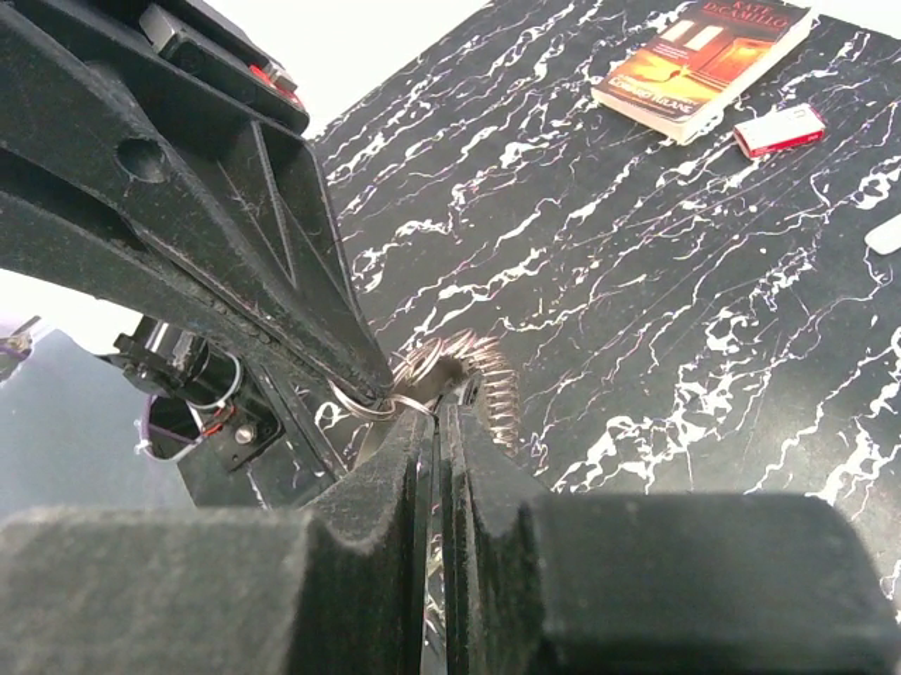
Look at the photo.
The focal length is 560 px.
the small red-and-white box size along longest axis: 0.08 metres
